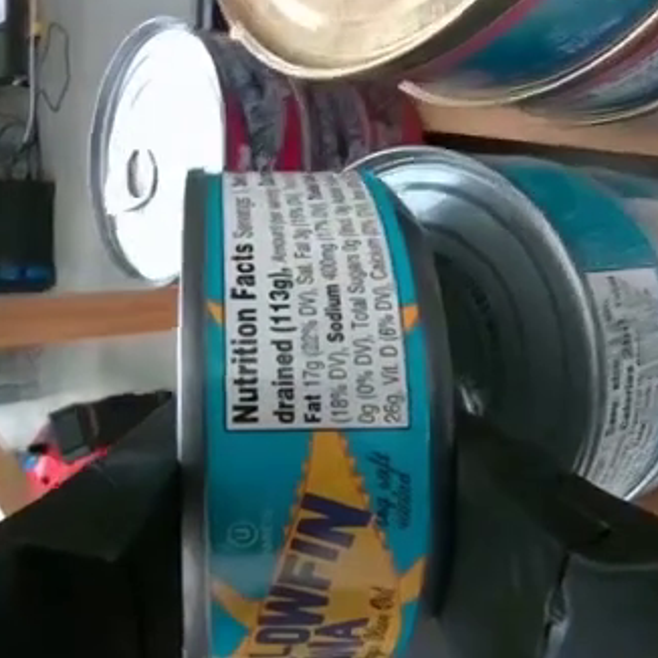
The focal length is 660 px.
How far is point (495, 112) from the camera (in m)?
0.22
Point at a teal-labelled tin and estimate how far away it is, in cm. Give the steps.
Pixel: (632, 293)
Edge pixels: (561, 166), (655, 463)
Span in pixels = √((655 − 561)² + (463 − 166)²) = 312 px
Actual span ≈ 5.9 cm
Distance = focal length × actual span ÷ span in pixels = 660 × 5.9 ÷ 312 = 12.5 cm
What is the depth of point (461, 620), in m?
0.08
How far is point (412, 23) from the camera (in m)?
0.10
